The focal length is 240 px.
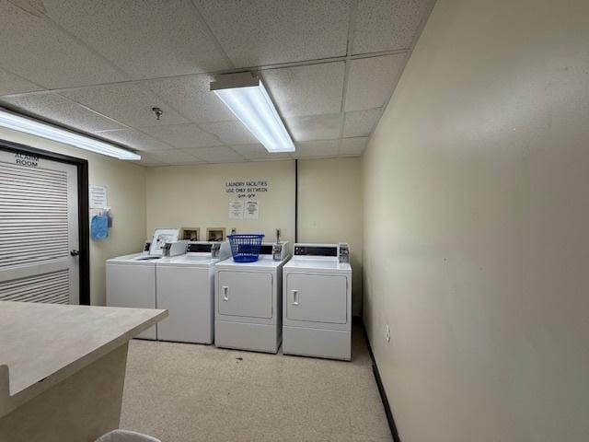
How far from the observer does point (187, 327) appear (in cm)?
272

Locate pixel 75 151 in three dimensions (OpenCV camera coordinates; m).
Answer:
(-2.45, -0.78, 2.70)

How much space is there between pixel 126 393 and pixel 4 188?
207 centimetres

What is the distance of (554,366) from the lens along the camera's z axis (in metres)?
0.45

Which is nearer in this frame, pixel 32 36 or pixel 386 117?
pixel 32 36

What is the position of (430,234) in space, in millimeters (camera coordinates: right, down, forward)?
(576, 57, 1022)

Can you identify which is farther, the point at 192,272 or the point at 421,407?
the point at 192,272

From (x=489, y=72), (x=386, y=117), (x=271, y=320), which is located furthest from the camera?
(x=271, y=320)

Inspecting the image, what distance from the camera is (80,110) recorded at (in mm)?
1856

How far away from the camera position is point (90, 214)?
112 inches

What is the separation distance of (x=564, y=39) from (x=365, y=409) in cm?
218

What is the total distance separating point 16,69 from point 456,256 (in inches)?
92.5

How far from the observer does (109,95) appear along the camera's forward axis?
1619mm

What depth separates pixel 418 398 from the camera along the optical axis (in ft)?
3.73

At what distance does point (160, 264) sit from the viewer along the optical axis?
9.17 ft

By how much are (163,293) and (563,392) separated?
3.12 metres

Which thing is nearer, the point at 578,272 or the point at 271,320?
the point at 578,272

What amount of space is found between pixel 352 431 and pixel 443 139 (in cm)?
184

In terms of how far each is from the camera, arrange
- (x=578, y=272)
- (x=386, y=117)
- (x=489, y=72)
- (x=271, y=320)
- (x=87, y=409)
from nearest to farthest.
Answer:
(x=578, y=272) → (x=489, y=72) → (x=87, y=409) → (x=386, y=117) → (x=271, y=320)

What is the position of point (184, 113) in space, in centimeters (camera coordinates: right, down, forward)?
(-87, -85, 190)

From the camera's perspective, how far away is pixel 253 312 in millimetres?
2543

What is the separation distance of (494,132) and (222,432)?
2.12m

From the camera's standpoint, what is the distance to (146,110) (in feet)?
6.08
